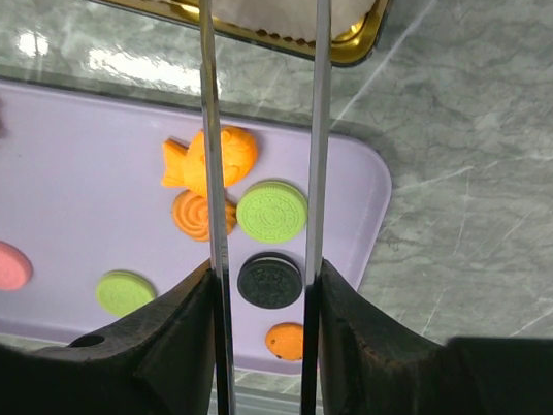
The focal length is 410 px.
Operator: If I'm looking through this camera, how far away is point (136, 49)? No need to be exact.
Robot: Maybe 22 centimetres.
Operator: point (400, 296) further from lens than point (115, 73)
Robot: yep
Operator: what depth is point (459, 290) at
No need to be exact.
Robot: Somewhere near 30 centimetres.
Operator: how far between point (112, 155) and point (485, 191)
No need to be exact.
Robot: Around 23 centimetres.
Operator: Give me the depth of point (424, 193). No need to be exact.
Robot: It's 25 centimetres away.
Operator: Give me the direct distance from point (424, 193) to point (459, 290). No need to be exact.
Robot: Close to 9 centimetres.
